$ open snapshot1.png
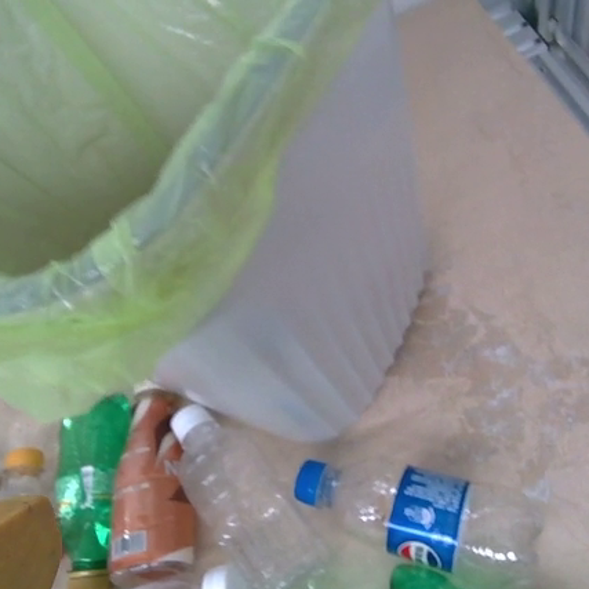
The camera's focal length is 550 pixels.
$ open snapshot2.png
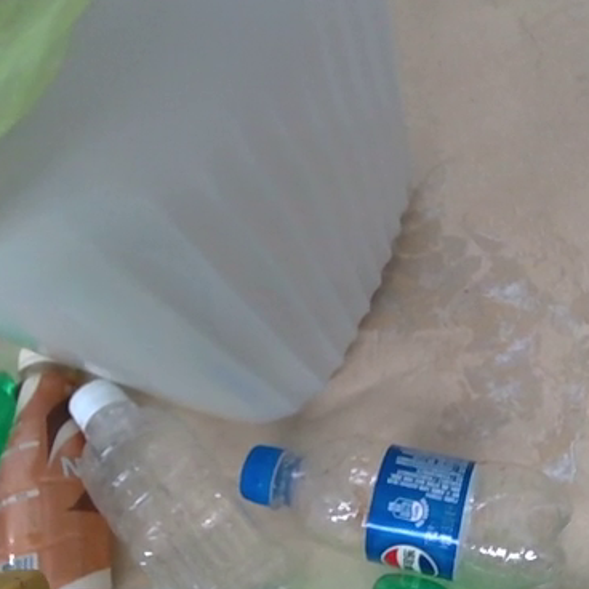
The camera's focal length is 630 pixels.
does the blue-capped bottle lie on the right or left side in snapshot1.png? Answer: right
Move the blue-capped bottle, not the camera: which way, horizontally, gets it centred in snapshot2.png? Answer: left
